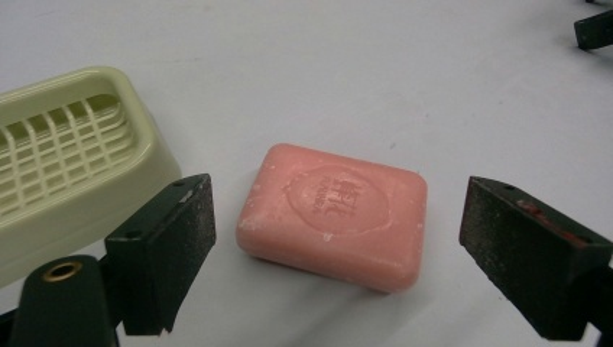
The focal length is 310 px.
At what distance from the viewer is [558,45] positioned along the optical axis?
0.812ft

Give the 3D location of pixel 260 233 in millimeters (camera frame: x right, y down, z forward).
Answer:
(-18, 24, 126)

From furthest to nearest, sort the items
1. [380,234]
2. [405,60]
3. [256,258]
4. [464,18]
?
[464,18]
[405,60]
[256,258]
[380,234]

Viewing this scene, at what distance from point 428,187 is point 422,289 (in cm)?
5.6

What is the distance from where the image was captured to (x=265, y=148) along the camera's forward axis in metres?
0.18

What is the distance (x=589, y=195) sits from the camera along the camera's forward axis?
0.17 m

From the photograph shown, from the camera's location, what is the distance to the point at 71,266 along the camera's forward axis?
0.200 feet

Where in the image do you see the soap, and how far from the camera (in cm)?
(333,216), 12.8 cm

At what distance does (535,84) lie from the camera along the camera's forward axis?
8.64 inches

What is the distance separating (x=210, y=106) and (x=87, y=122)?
0.225 ft

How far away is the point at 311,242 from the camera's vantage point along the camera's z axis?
4.83 inches

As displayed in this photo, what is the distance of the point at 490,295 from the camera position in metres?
0.14

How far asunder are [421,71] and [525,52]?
89mm

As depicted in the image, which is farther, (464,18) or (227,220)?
(464,18)

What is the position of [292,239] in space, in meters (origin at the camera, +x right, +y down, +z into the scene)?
(-0.005, 0.026, 0.124)

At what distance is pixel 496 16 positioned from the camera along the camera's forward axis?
268mm

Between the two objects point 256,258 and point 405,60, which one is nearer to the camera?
point 256,258

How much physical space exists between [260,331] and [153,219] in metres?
0.08

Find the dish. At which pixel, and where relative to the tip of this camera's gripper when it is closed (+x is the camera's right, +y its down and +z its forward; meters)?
(68, 153), offset (-0.132, -0.016, 0.047)
